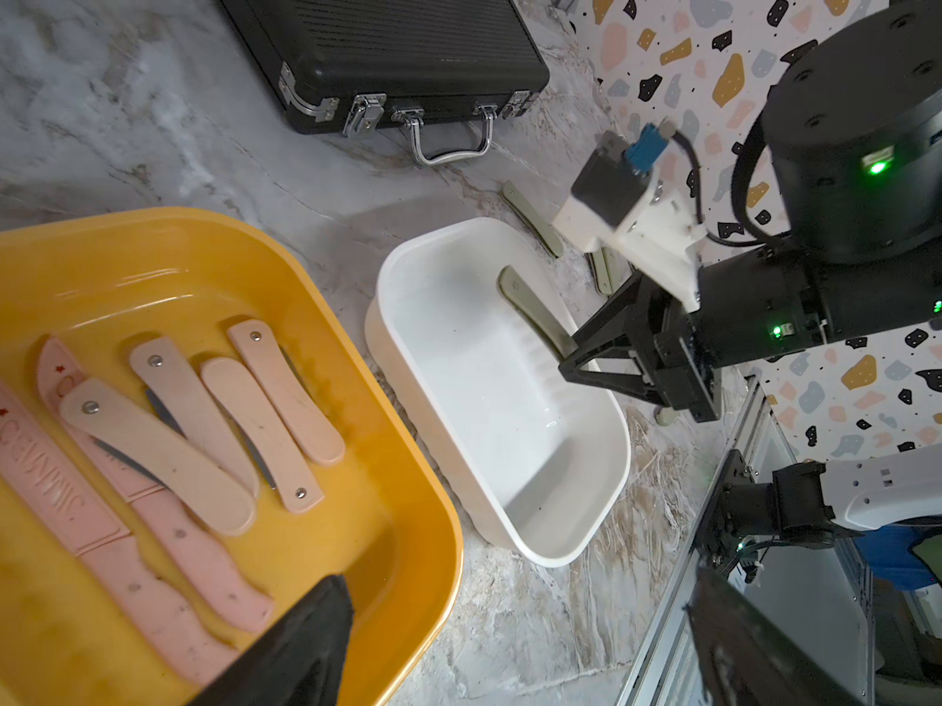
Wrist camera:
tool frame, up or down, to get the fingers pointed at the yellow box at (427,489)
down
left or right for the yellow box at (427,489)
left
